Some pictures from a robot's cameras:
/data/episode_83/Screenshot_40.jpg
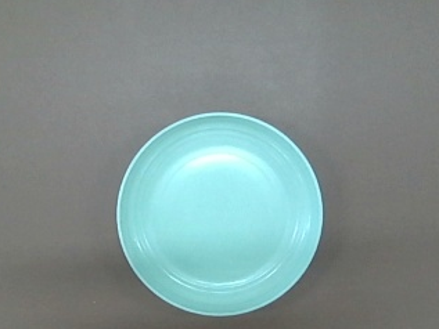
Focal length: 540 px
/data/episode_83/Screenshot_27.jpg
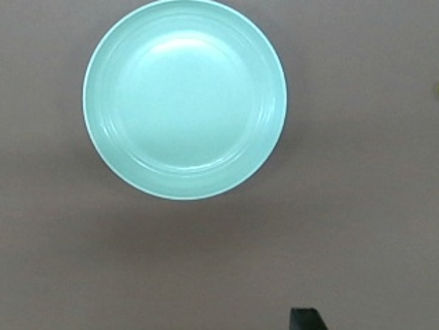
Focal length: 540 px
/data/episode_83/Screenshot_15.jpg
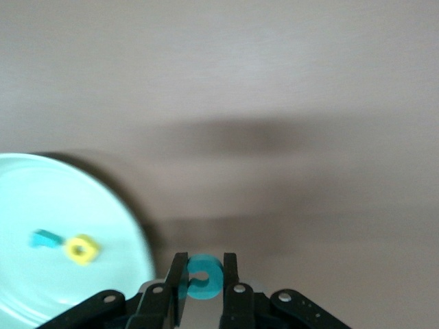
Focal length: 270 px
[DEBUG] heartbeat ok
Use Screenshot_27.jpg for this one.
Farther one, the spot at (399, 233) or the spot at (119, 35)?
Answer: spot at (399, 233)
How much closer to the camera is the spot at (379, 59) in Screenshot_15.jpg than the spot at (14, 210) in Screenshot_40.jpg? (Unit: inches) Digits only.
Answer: 13.7
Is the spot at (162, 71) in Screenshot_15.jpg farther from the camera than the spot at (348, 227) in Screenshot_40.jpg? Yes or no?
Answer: No.
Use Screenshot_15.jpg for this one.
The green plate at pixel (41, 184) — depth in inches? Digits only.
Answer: 8.7
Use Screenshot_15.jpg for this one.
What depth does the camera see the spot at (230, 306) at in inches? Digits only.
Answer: 4.0
